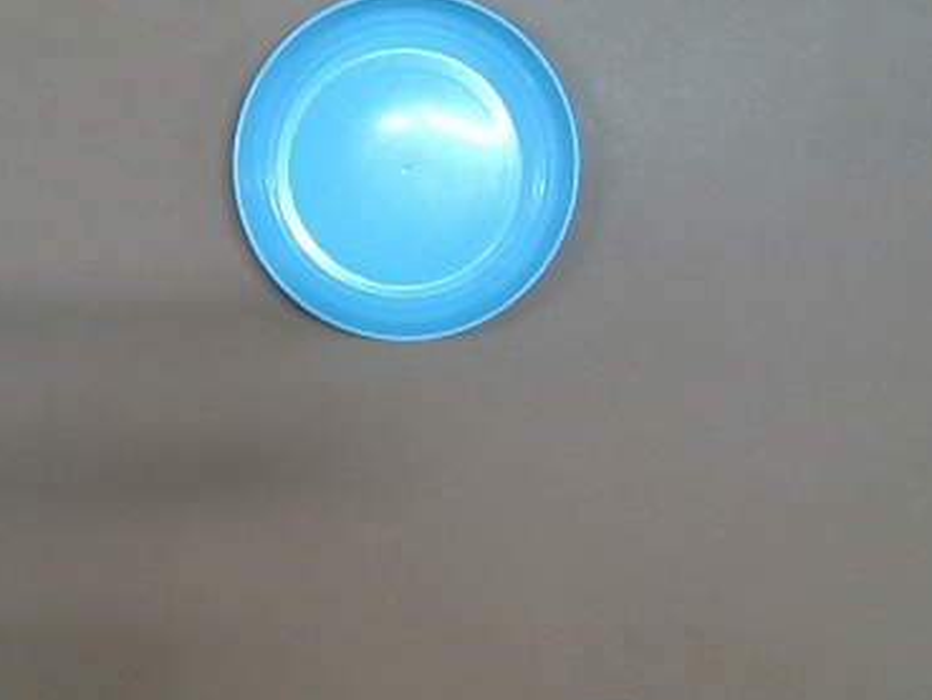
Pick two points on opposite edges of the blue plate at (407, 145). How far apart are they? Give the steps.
Actual span ≈ 19.5 cm
Edge pixels: (236, 165), (577, 165)
Span in the image = 577 - 236 = 341 px
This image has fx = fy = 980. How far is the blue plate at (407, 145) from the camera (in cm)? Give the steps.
Depth = focal length * actual span / span in the image = 980 * 19.5 / 341 = 56.0 cm
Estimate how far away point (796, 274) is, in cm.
58.5
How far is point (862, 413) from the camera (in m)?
0.600
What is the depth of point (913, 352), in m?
0.592
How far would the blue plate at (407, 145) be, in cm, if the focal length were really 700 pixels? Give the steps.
Depth = focal length * actual span / span in the image = 700 * 19.5 / 341 = 40.0 cm
